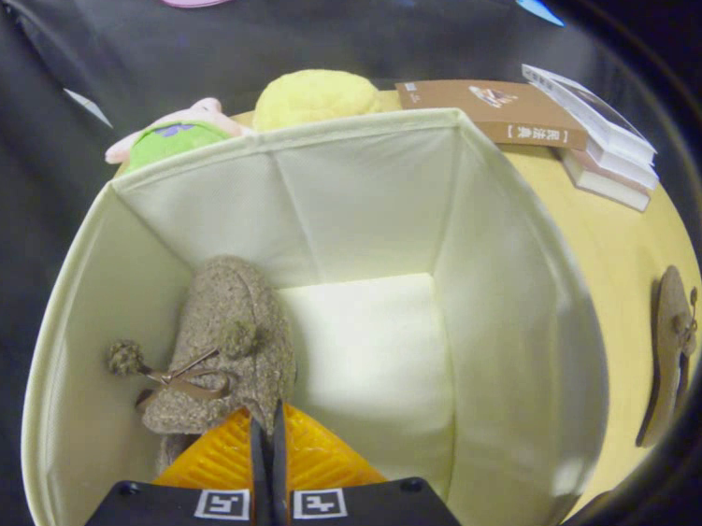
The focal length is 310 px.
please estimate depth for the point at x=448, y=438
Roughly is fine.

18 centimeters

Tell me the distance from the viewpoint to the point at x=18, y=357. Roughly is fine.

25 centimeters

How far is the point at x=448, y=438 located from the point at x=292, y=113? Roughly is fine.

37 centimeters

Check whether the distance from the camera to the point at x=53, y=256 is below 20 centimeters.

no

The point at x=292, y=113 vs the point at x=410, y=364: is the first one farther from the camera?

yes

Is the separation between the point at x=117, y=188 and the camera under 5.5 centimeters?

no

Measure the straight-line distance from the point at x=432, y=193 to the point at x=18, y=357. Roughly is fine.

63 centimeters

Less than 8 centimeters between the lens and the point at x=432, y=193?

no

